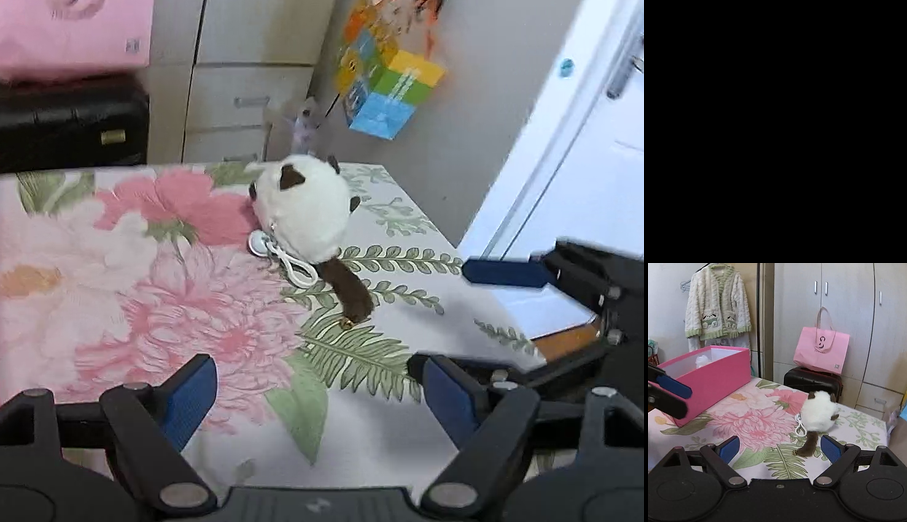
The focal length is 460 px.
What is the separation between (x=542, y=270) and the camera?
25.0 centimetres

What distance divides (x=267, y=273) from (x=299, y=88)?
3.167 feet

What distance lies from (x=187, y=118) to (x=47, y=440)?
1123 mm

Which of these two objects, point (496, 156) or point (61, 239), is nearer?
point (61, 239)

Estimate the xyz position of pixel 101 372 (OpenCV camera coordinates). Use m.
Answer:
(-0.132, 0.068, 0.247)

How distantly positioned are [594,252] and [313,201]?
0.655ft

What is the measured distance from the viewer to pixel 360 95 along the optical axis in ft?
2.706

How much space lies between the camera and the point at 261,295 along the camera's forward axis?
0.332 m

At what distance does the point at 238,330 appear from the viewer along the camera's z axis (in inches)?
11.95

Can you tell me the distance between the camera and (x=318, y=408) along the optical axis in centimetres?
27.6

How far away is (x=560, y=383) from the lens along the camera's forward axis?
16.8 centimetres

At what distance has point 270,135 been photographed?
1242mm

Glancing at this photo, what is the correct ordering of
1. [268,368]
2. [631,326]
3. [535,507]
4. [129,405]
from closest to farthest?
[535,507] < [129,405] < [631,326] < [268,368]

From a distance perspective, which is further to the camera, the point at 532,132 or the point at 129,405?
the point at 532,132

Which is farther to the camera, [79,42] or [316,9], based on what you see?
[316,9]

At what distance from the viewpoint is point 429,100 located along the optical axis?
32.72 inches

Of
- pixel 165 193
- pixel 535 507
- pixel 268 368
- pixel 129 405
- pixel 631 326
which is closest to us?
pixel 535 507

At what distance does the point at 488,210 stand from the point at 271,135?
2.256 feet

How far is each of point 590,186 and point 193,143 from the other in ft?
3.158

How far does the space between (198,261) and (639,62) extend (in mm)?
783

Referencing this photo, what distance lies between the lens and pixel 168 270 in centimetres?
32.3

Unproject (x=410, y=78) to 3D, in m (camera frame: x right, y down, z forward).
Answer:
(0.159, -0.328, 0.766)

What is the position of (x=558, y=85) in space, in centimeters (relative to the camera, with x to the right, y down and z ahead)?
(38.0, -27.8, 62.4)
